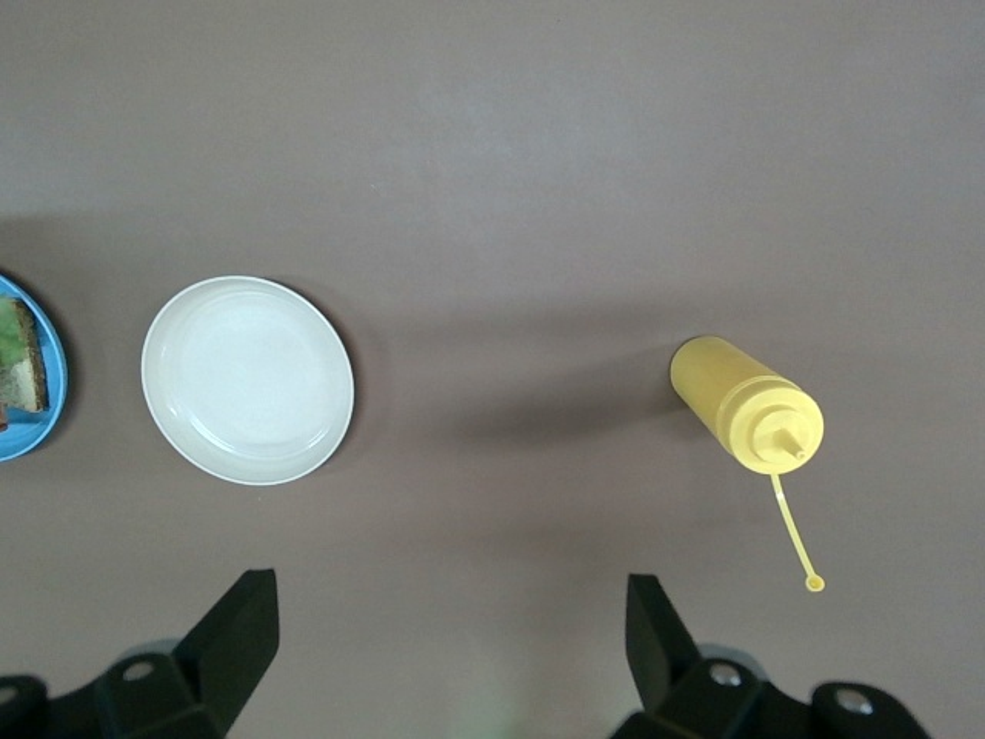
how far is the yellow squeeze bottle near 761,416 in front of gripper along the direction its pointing 219 mm
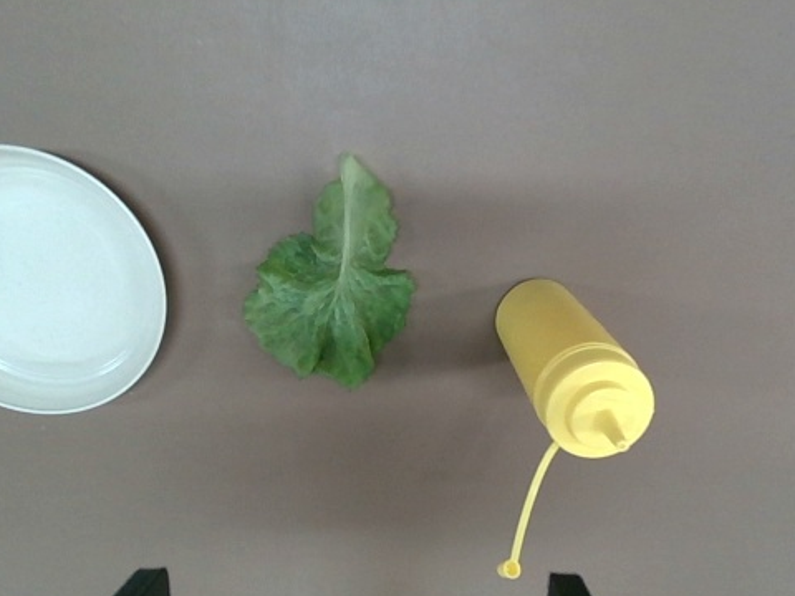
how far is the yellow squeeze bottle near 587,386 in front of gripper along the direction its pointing 190 mm
